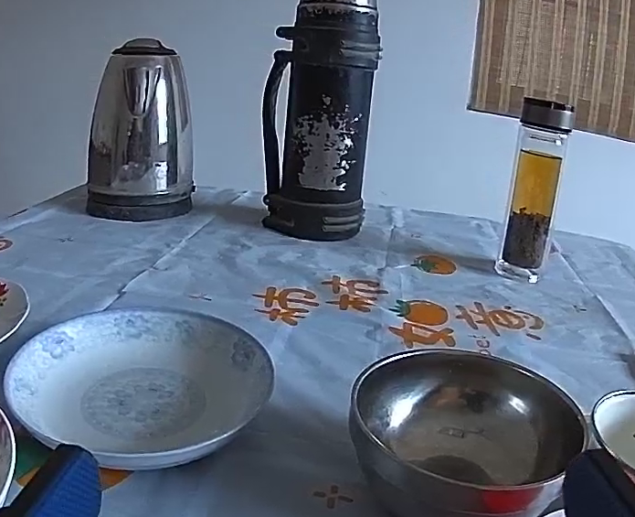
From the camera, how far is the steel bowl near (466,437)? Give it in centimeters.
29.3 centimeters
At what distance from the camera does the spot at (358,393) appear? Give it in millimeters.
289 millimeters
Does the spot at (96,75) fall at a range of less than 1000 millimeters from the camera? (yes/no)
no
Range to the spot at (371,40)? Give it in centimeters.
65.9 centimeters
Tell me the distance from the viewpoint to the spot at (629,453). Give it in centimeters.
32.1 centimeters
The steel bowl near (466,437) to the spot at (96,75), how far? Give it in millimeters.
2184 millimeters
